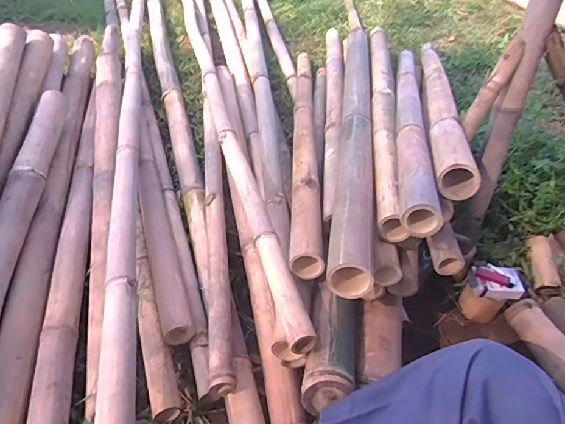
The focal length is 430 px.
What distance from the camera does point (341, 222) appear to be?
0.680 meters

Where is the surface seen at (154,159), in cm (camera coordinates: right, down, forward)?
(-36.4, -15.0, 124.2)

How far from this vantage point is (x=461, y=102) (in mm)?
1415

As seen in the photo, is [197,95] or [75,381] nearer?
[75,381]

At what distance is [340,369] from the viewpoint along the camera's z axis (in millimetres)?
629

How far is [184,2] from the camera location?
210.4cm

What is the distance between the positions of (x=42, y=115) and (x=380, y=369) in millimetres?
1007

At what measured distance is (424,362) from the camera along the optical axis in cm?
57.3

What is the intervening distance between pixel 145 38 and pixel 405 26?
3.813ft

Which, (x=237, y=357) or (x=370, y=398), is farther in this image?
(x=237, y=357)

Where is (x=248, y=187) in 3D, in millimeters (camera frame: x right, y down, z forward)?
(-68, -49, 878)

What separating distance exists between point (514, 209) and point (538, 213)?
0.182 feet

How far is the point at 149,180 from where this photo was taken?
114.1cm

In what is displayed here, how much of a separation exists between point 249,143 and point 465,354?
895 mm

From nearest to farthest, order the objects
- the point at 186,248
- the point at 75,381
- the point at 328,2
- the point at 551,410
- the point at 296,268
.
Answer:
the point at 551,410 < the point at 296,268 < the point at 75,381 < the point at 186,248 < the point at 328,2

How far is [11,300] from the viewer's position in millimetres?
874

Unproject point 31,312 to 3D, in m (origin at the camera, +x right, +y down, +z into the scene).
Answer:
(-0.496, 0.198, 0.869)

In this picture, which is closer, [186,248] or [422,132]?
[422,132]

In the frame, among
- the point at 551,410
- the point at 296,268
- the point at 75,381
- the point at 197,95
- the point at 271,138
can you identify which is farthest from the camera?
the point at 197,95

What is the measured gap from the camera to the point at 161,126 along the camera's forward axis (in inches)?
57.70

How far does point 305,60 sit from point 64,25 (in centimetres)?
116.6

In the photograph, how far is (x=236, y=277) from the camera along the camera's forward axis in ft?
3.390

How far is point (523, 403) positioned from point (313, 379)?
27.1cm
